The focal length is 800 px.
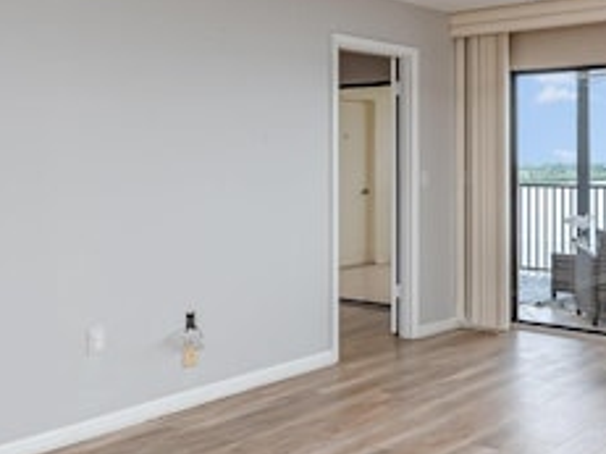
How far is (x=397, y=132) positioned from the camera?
586cm

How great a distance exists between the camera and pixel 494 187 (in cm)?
593

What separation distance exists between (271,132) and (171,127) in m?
0.66

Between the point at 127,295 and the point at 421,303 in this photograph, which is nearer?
the point at 127,295

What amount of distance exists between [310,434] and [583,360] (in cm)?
201

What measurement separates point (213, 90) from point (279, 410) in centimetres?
175

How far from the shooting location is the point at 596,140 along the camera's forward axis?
5.52 m

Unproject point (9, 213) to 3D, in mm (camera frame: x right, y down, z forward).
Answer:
(-1222, -74, 3890)

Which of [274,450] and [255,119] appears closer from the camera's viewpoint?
[274,450]

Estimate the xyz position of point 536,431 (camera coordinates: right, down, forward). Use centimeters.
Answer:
(112, 98, 374)

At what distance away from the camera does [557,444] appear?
355 centimetres

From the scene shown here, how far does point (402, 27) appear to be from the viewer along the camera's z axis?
561 centimetres

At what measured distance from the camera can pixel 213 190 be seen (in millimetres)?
4621

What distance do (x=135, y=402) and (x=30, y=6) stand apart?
195 cm

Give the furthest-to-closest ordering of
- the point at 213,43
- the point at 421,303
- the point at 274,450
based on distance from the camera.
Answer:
the point at 421,303
the point at 213,43
the point at 274,450

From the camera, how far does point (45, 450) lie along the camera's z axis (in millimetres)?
4039

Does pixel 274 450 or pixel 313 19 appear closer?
pixel 274 450

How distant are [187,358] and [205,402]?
0.29 metres

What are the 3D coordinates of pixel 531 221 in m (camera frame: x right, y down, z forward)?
(1.78, -0.03, 6.03)

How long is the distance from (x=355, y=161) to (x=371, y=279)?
4.43ft

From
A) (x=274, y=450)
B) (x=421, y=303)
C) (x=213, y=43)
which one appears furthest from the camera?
(x=421, y=303)

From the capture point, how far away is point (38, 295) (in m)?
4.00

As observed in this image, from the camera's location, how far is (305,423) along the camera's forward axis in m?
4.13
